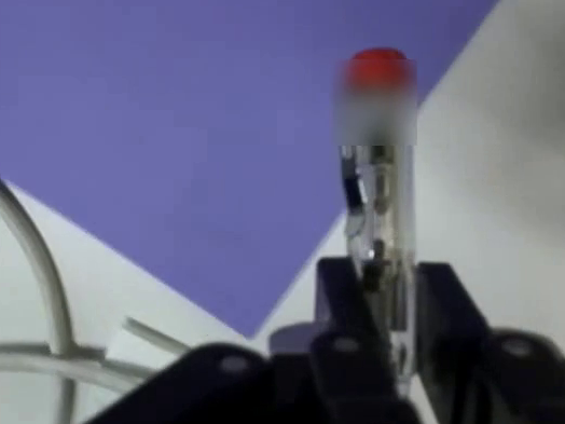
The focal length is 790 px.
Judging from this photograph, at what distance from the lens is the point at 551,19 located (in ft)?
1.073

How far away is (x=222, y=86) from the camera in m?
0.347

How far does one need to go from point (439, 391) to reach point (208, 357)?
50mm

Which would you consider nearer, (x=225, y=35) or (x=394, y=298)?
(x=394, y=298)

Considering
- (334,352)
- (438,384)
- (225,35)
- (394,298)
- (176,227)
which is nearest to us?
(334,352)

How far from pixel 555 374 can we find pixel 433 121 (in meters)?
0.230

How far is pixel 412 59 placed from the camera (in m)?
0.336

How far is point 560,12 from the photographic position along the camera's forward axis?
326 millimetres

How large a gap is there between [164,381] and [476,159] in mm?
256

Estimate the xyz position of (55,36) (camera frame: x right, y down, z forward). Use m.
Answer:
(-0.101, -0.078, 0.347)

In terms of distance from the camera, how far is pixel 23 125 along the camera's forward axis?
360mm

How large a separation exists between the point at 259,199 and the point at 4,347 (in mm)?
154

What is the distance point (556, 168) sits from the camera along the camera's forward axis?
1.124ft

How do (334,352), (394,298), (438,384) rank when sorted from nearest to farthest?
(334,352), (438,384), (394,298)

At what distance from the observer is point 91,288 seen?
381mm

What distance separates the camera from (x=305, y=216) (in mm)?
360

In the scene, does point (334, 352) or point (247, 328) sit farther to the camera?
point (247, 328)

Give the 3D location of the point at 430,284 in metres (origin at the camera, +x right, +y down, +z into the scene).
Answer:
(0.029, 0.014, 0.157)

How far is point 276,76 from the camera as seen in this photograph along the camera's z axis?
13.53 inches

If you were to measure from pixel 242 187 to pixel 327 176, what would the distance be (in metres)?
0.039

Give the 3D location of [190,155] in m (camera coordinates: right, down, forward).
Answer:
(-0.042, -0.025, 0.357)

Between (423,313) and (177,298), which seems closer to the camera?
(423,313)

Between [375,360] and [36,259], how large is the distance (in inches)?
11.23
